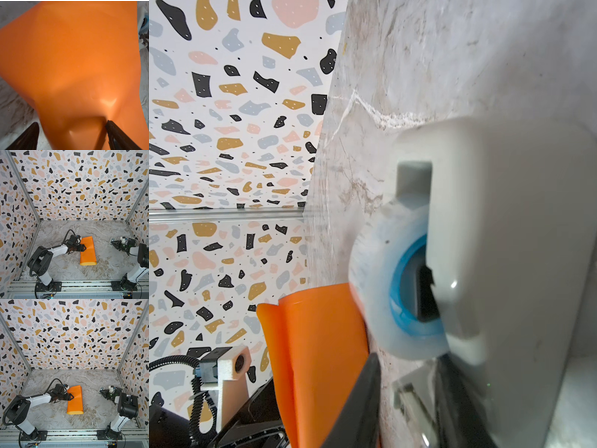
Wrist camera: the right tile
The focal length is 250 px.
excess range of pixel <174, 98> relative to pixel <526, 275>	0.44 m
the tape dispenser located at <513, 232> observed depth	0.06 m
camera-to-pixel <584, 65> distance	0.07 m
